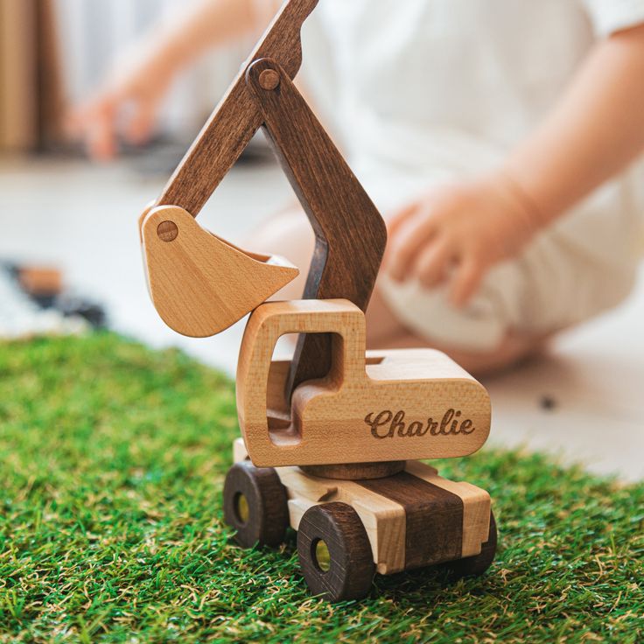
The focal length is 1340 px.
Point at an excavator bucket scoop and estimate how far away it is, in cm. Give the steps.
Pixel: (204, 274)
Edges: (143, 244), (262, 302)
Apparent size = √((262 − 143)² + (302 − 244)²) = 132 px
Real size ≈ 5.5 cm
Distance = focal length × real size ÷ apparent size = 1340 × 5.5 ÷ 132 = 55.8 cm
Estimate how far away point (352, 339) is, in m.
0.56
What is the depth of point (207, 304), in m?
0.56
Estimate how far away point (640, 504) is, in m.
0.67
